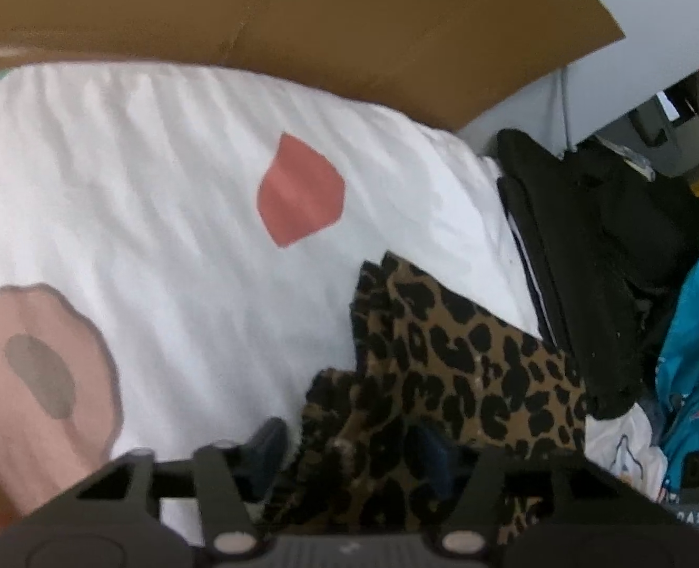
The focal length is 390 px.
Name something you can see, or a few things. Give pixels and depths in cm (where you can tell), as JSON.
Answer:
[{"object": "white bed sheet", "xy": [154, 186], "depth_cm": 16.4}, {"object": "leopard-print garment", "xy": [464, 354]}]

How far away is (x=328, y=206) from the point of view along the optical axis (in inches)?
8.59

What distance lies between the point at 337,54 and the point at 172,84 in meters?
0.123

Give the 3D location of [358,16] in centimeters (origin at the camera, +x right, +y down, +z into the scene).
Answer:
(0.6, -18.9, 22.2)

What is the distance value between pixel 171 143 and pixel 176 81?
59mm

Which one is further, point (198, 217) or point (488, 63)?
point (488, 63)

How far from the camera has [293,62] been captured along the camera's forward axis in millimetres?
255

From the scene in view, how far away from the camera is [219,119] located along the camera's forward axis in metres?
0.204

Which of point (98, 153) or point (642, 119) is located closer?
point (98, 153)

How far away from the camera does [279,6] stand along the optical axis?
0.674 feet

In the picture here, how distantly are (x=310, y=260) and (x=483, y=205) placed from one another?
0.179 m

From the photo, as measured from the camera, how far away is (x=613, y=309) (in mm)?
347

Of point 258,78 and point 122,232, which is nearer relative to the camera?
point 122,232

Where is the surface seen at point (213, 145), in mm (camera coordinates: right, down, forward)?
(-74, -78, 193)

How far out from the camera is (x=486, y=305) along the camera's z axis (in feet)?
0.839

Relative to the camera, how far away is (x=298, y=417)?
0.151m

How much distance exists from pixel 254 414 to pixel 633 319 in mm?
471

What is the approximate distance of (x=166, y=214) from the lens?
16.1 centimetres
